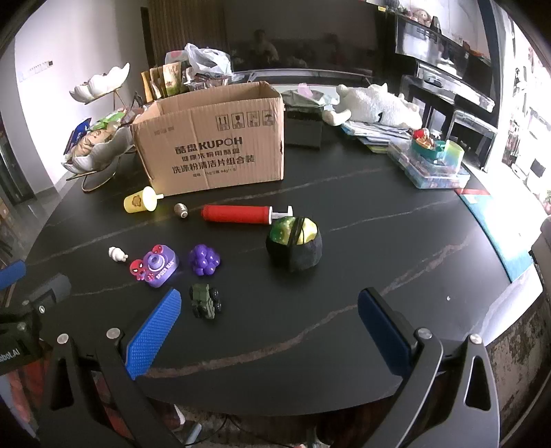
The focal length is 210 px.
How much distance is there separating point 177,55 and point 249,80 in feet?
2.393

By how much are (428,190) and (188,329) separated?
0.480 m

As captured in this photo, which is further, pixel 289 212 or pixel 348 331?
pixel 289 212

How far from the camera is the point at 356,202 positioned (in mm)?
325

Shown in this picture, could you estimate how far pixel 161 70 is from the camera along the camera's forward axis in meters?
1.083

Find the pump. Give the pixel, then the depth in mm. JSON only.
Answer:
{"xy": [238, 214], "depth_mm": 291}

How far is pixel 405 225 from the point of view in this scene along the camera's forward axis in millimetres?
287

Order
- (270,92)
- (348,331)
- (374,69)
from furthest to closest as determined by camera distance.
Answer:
(374,69) → (270,92) → (348,331)

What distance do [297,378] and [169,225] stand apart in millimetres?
276

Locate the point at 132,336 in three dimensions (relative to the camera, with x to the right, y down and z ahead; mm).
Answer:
(-55, 44, 62)

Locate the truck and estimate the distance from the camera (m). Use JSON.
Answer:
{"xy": [206, 301], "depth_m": 0.193}

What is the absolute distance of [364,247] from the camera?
0.264 metres

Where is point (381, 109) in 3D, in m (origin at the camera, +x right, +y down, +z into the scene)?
(0.296, -0.307, 0.446)

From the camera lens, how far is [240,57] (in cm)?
121.7

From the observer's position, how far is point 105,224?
1.040ft

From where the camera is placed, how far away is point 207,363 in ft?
0.576

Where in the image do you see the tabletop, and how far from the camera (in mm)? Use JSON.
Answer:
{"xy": [344, 276], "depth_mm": 239}

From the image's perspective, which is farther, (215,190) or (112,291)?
(215,190)

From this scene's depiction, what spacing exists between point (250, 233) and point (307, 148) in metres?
0.265

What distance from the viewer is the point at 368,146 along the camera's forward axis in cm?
44.6
